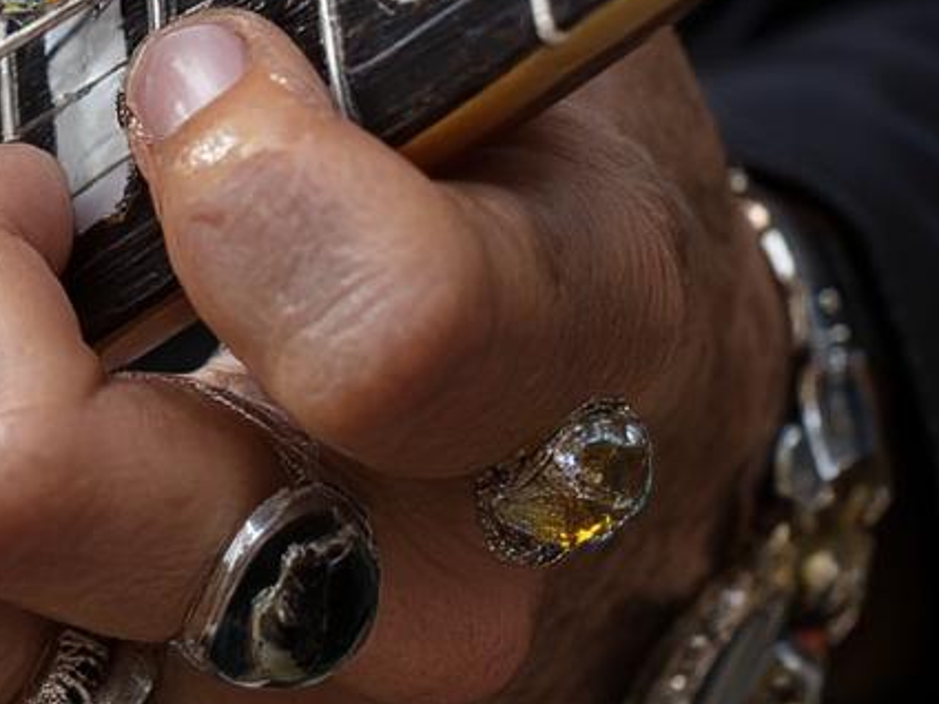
1. How long is the silver ring at <284, 572>, measured along its longest visible side?
A) 5 cm
B) 11 cm
C) 22 cm
D) 3 cm
D
2. What's the camera depth reading for the bracelet at <760, 592>?
A) 26 cm
B) 100 cm
C) 51 cm
D) 13 cm
C
3. Range to the silver ring at <284, 572>?
A) 71 cm
B) 116 cm
C) 43 cm
D) 191 cm
C
